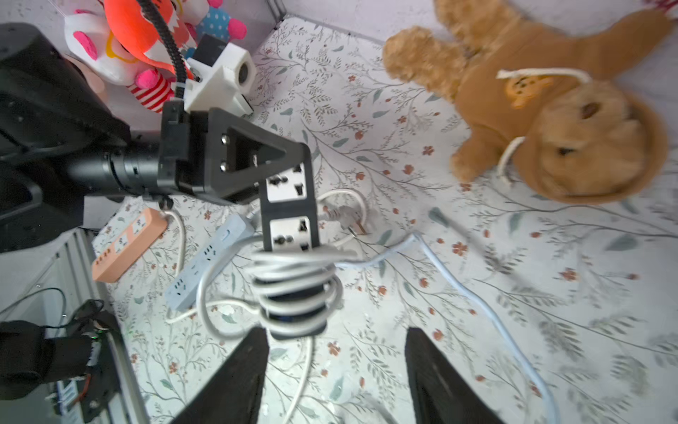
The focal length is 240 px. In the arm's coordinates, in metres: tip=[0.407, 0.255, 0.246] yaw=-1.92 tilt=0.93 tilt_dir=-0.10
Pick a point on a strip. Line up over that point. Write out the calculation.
Strip: at (288, 223)
Going straight down, the gripper lands at: (395, 330)
Gap right in the image ~ -0.066 m
Gap up in the image ~ 0.078 m
Image right, in the arm's axes = (cos(yaw), sin(yaw)) = (cos(-1.92), sin(-1.92)) = (-0.342, -0.940)
Image up, in the arm's axes = (-sin(yaw), cos(yaw)) = (0.940, -0.342)
Move = gap right * image right + gap up * image up = -0.066 * (-0.342, -0.940) + 0.078 * (0.940, -0.342) = (0.096, 0.035) m
Target = tip + move = (0.407, 0.255) + (0.096, 0.035) = (0.503, 0.290) m
Distance to move = sqrt(0.096**2 + 0.035**2) = 0.102 m
Lined up to begin with (within 0.02 m)? 0.102 >= 0.02, so no
